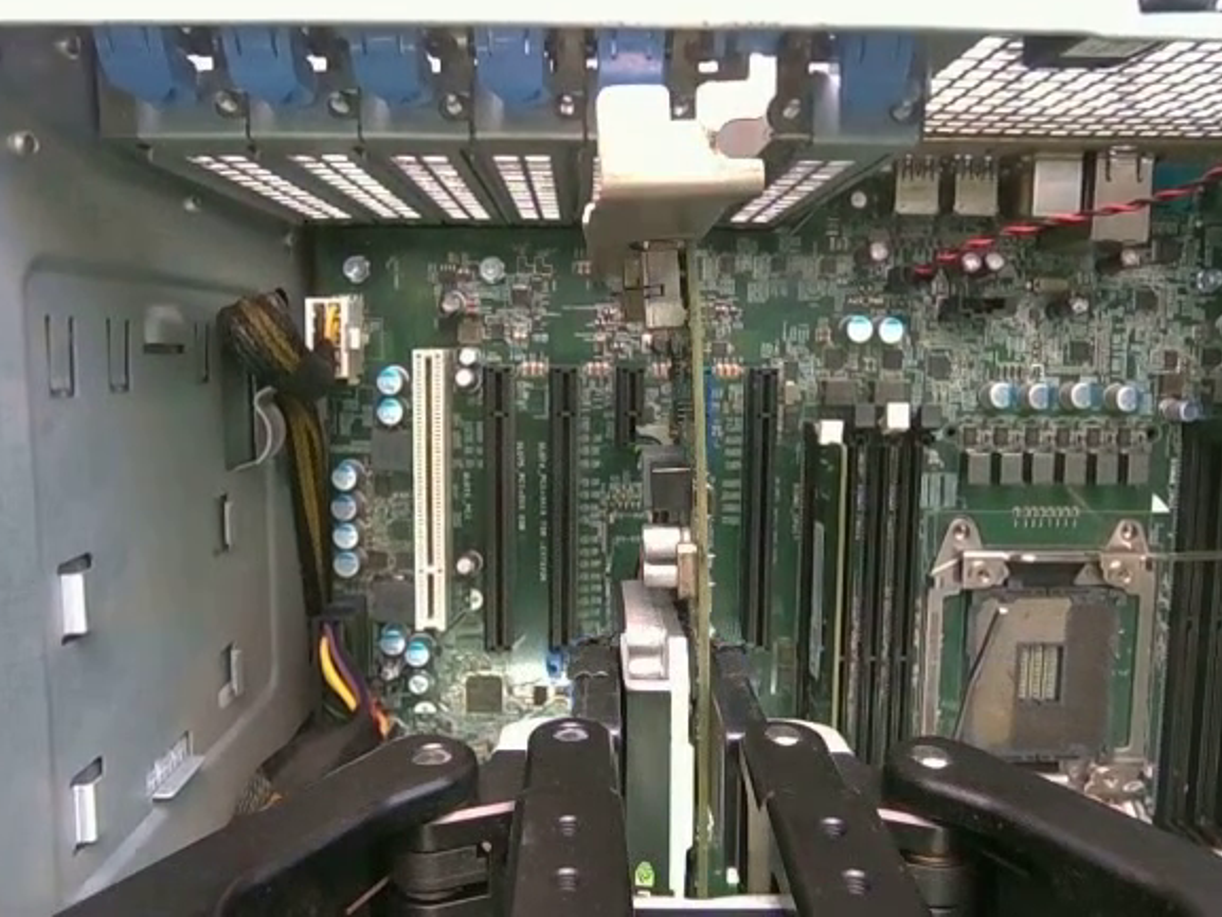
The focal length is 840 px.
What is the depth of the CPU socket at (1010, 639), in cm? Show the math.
Actual size: about 7.6 cm
Opposite edges: (926, 638), (1151, 641)
Size in the image = sqrt((1151 - 926)^2 + (641 - 638)^2) = 225 px
Distance = focal length * actual size / size in the image = 840 * 7.6 / 225 = 28.4 cm
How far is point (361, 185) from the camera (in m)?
0.195
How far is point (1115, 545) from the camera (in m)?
0.270
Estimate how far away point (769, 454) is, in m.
0.259
